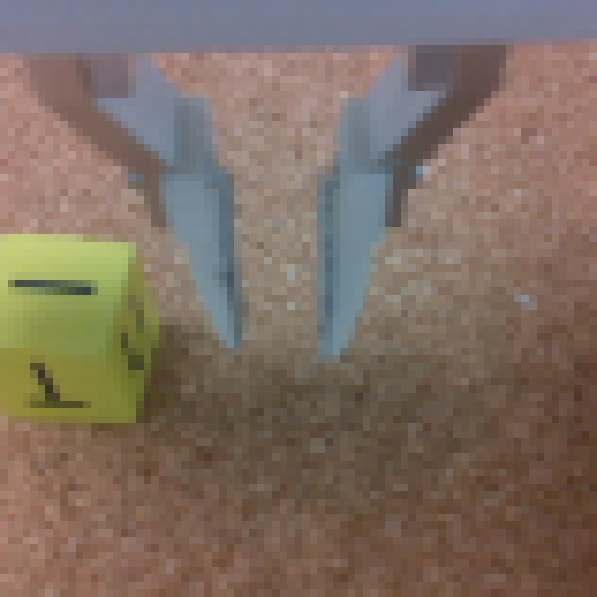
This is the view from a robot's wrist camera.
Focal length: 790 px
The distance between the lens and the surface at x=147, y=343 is 210 mm.
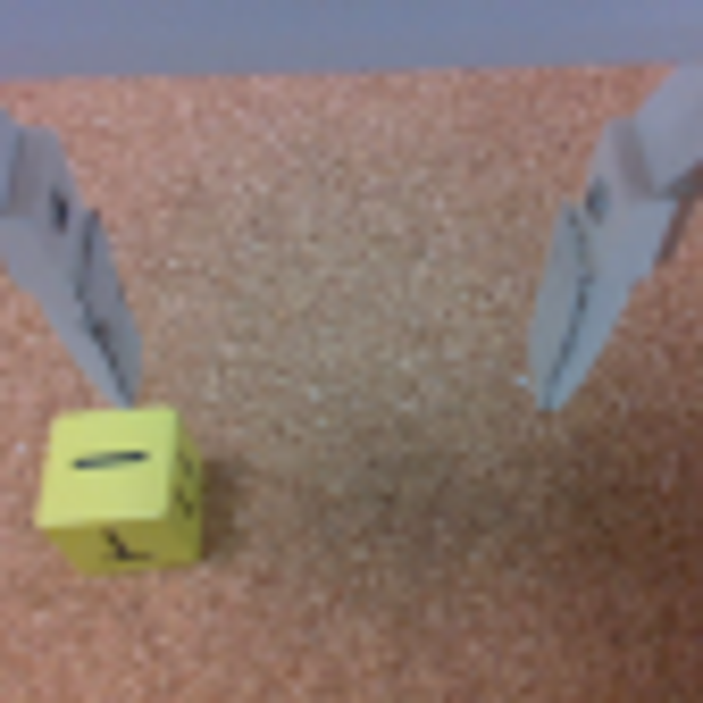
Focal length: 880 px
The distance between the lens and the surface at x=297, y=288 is 312 mm.
